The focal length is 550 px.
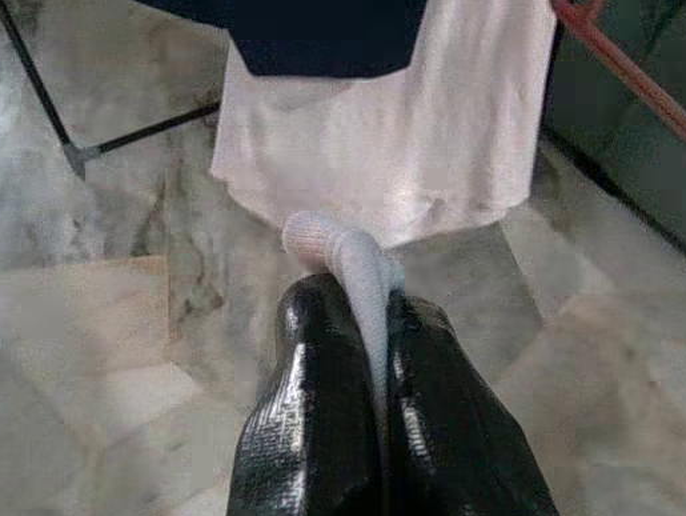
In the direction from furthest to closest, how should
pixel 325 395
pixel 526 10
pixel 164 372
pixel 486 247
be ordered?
1. pixel 486 247
2. pixel 164 372
3. pixel 526 10
4. pixel 325 395

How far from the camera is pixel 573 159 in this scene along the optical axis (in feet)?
3.629

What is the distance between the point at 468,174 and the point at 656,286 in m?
0.425

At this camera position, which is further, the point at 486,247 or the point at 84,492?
the point at 486,247

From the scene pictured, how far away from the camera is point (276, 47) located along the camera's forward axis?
56.8cm

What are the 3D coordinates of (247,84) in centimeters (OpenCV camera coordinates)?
(-11.9, -21.6, 67.9)

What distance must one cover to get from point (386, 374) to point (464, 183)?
0.775 meters

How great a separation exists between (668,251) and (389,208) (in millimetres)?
538

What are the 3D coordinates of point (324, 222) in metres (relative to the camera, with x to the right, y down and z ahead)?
(-0.003, -0.006, 0.099)

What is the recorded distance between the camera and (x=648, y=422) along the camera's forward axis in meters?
0.824

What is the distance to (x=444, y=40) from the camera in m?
0.660

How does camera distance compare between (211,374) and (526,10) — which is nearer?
(526,10)

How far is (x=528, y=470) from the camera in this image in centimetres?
6.0

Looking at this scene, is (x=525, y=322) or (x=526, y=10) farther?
(x=525, y=322)

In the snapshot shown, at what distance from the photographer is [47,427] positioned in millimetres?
722

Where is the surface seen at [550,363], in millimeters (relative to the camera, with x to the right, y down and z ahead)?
(326, 166, 853)

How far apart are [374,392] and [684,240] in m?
1.060

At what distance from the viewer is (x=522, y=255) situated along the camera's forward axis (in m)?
0.961

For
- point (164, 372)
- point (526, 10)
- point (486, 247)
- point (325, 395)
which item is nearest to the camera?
point (325, 395)

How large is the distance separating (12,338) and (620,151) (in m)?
1.051

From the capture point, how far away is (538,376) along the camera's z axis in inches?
33.00

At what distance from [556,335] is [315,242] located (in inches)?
34.14

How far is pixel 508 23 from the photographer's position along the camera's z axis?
65.1 cm
